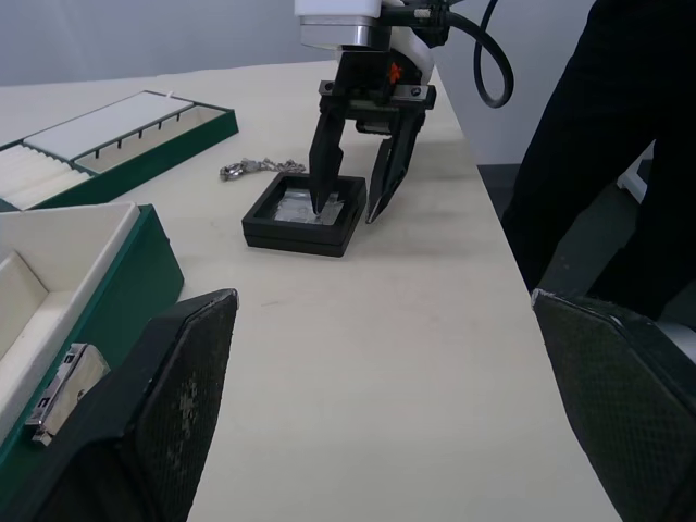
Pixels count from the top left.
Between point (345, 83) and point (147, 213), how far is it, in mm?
About 139 mm.

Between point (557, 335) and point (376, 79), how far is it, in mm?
About 207 mm.

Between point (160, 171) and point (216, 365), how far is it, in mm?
About 342 mm.

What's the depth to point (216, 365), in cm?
About 8.5 cm.

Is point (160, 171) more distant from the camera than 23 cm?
Yes.

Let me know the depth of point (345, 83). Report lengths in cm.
About 26.4 cm.

